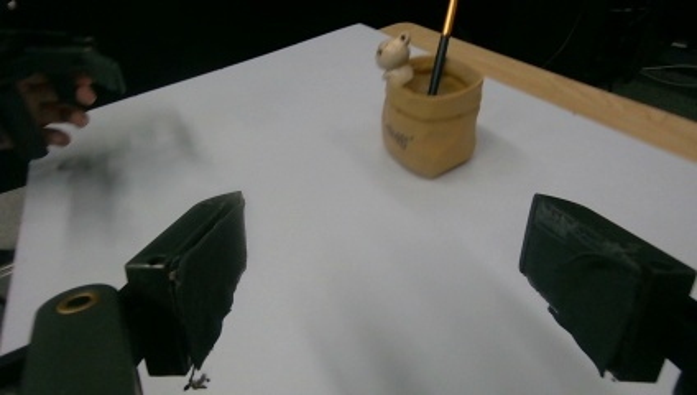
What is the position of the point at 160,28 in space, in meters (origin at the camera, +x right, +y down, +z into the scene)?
(-0.412, -0.369, 0.779)

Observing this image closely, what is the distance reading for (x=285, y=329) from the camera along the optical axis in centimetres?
22.3

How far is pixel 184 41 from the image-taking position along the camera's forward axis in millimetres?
822

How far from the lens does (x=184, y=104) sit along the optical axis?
468 mm

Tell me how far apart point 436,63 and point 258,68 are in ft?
1.05

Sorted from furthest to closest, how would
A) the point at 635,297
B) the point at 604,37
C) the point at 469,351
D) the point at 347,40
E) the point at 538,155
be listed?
the point at 604,37
the point at 347,40
the point at 538,155
the point at 469,351
the point at 635,297

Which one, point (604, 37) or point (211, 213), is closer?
point (211, 213)

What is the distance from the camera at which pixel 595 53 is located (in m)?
1.42

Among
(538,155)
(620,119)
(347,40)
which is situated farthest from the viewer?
(347,40)

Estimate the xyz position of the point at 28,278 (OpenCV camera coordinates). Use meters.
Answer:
(-0.250, 0.064, 0.278)

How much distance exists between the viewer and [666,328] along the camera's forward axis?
2.47 inches

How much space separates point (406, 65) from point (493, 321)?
0.20m

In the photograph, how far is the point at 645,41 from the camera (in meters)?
1.33

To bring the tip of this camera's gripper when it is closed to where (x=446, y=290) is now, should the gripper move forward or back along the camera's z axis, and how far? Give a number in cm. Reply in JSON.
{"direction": "forward", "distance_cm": 11.7}

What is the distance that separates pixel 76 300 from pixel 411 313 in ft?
0.62

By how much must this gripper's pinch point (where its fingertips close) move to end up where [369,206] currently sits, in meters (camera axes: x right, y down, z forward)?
(0.008, 0.001, 0.181)

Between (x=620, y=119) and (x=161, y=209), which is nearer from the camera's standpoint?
(x=161, y=209)

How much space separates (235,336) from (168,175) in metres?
0.20

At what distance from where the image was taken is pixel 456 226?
26.7 cm

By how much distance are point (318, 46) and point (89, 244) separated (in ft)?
1.38

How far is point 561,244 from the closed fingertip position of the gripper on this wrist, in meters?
0.05

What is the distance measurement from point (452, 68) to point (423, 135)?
0.236 feet

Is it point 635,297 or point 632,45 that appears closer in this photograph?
point 635,297

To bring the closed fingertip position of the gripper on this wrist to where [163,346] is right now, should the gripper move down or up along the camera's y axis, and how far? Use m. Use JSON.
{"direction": "down", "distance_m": 0.021}

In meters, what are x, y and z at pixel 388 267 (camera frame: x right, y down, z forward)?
(0.028, 0.049, 0.247)

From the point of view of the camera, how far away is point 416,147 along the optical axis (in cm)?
28.9

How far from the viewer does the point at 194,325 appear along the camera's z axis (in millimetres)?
69
